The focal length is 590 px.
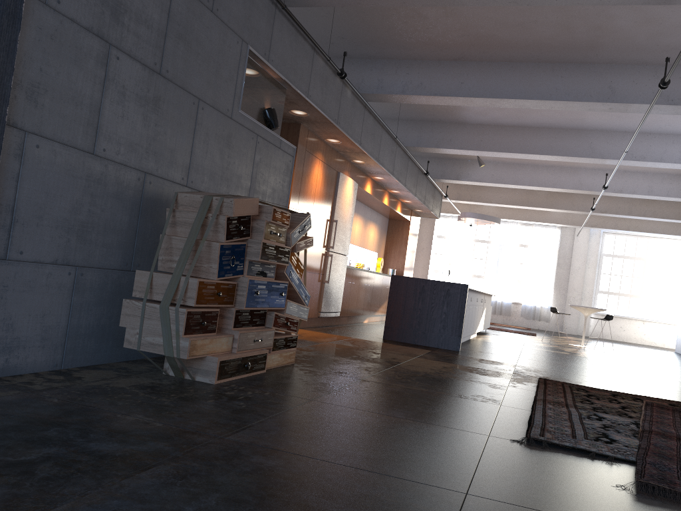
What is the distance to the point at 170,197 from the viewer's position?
14.5ft

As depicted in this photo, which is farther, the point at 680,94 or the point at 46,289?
the point at 680,94

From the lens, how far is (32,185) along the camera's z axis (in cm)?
324

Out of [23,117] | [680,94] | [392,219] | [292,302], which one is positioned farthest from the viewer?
[392,219]

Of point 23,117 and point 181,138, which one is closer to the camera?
point 23,117

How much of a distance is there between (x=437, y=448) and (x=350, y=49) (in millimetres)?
6575

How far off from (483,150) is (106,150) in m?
8.13

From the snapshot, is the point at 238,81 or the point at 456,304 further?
the point at 456,304

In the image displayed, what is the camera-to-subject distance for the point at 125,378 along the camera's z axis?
359 centimetres

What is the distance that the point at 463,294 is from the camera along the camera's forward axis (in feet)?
27.6

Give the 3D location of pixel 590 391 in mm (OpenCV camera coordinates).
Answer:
(2220, 1213, 5800)

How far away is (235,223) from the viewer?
4032 mm

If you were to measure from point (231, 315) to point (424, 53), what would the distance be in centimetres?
530

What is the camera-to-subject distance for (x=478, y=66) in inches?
314

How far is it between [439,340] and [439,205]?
716 centimetres

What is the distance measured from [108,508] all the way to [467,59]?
294 inches

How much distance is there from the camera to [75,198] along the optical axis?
3.54 metres

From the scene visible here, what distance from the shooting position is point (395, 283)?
8.70 metres

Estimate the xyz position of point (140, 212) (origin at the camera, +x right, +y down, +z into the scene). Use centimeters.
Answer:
(-157, -39, 411)

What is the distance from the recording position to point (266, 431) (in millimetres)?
2830

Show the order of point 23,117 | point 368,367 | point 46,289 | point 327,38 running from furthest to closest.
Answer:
1. point 327,38
2. point 368,367
3. point 46,289
4. point 23,117

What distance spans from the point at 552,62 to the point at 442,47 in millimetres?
1451

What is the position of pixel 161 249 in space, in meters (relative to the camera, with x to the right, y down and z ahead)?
(-1.39, -0.13, 4.01)
